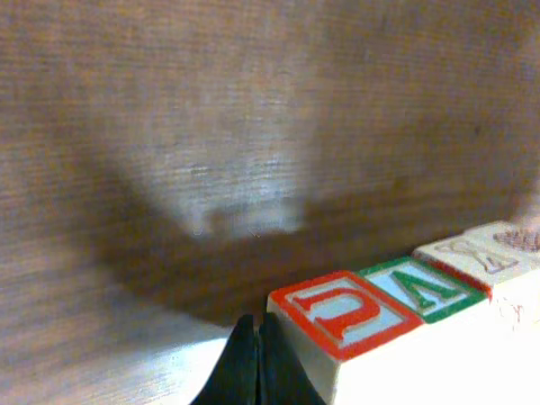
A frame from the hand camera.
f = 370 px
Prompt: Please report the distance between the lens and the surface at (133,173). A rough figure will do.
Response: The surface at (133,173) has a depth from the camera of 8 cm.

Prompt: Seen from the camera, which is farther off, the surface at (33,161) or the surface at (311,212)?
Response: As for the surface at (33,161) and the surface at (311,212), the farther away is the surface at (311,212).

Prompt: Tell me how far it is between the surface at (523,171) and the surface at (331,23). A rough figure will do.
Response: Measured in 3D, the distance from the surface at (523,171) to the surface at (331,23) is 12 cm.

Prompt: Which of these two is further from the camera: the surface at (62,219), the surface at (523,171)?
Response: Between the surface at (62,219) and the surface at (523,171), the one lying at greater depth is the surface at (523,171).

